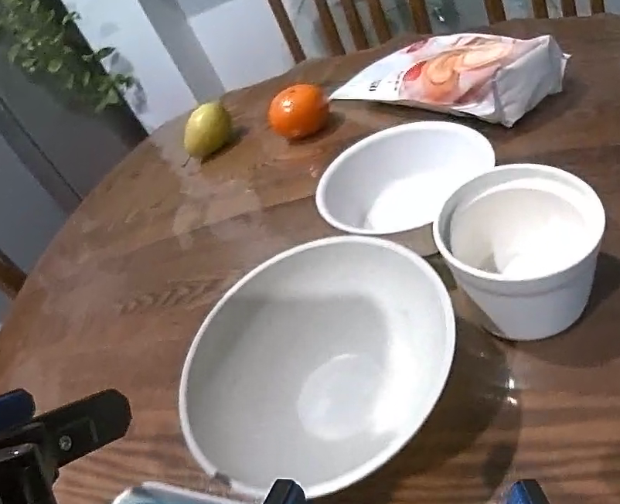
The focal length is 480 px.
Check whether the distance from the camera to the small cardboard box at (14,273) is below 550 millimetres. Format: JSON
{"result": null}
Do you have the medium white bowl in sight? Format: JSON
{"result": true}
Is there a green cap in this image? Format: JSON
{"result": false}
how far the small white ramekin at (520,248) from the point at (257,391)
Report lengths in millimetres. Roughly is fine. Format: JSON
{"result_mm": 169}
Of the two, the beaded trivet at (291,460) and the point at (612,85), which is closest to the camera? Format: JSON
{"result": null}
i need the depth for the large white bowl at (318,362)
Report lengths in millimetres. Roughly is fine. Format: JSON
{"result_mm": 271}
